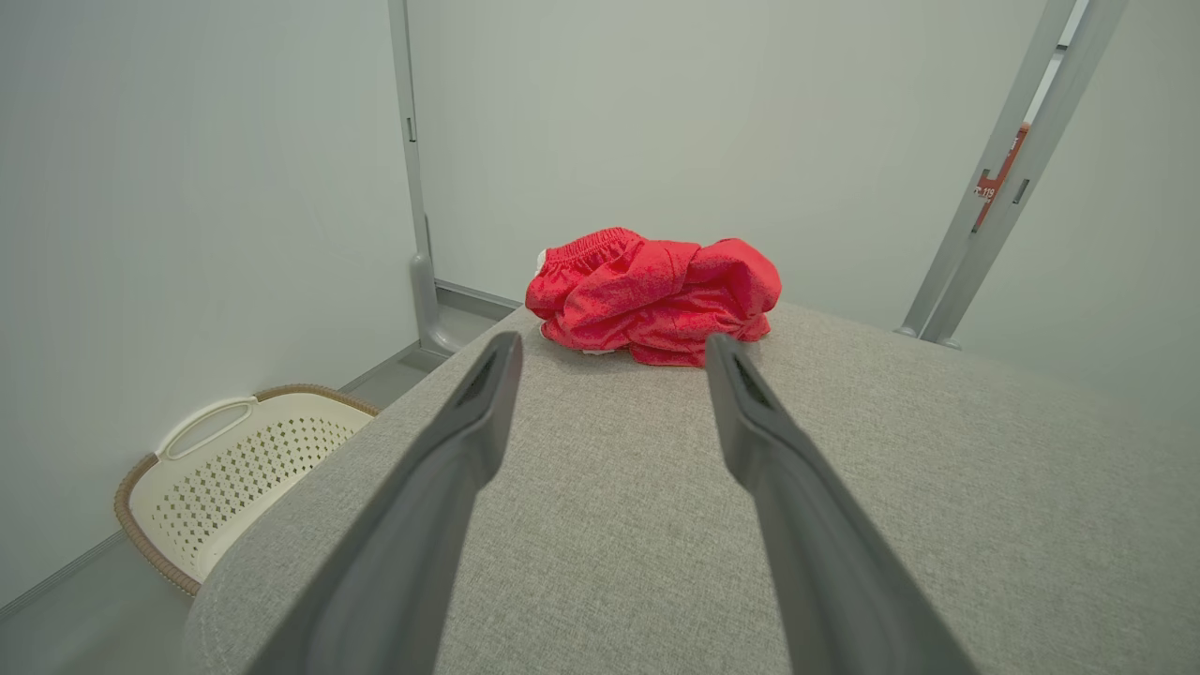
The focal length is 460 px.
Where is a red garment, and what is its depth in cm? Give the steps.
Pixel: (631, 292)
Edges: (529, 285), (771, 309)
Size in the image = √((771 - 529)² + (309 - 285)²) = 243 px
True size ≈ 18.6 cm
Depth = focal length × true size / size in the image = 460 × 18.6 / 243 = 35.2 cm
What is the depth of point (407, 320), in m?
0.811
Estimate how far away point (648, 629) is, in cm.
20.9
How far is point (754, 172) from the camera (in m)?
0.741
